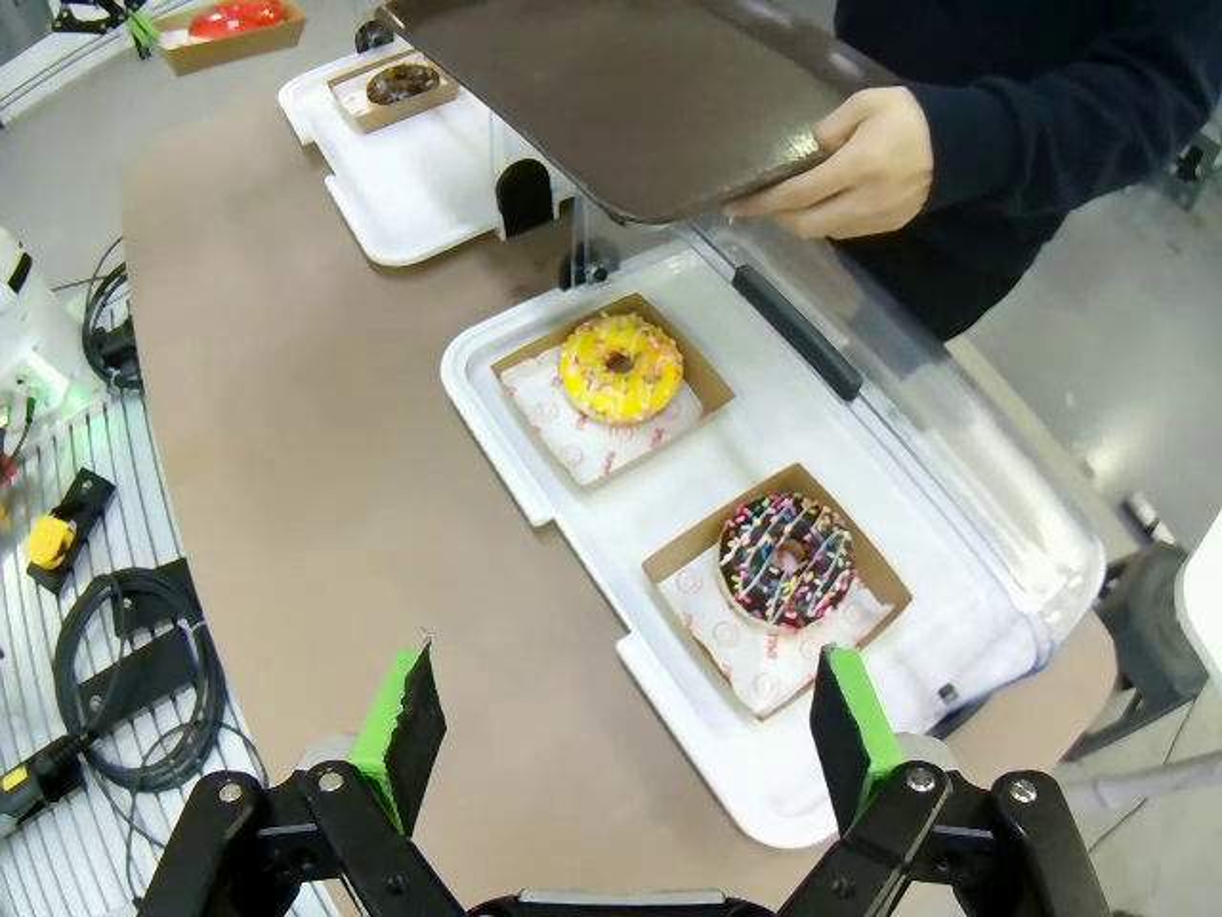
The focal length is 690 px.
**Question:** Reading the image from its right edge, does the dark sprinkled donut @ (401,81) come later than the yellow donut @ (621,367)?
**Answer:** yes

**Question:** Which side of the image centre is crowded by the dark sprinkled donut @ (401,81), right or left?
**Answer:** left

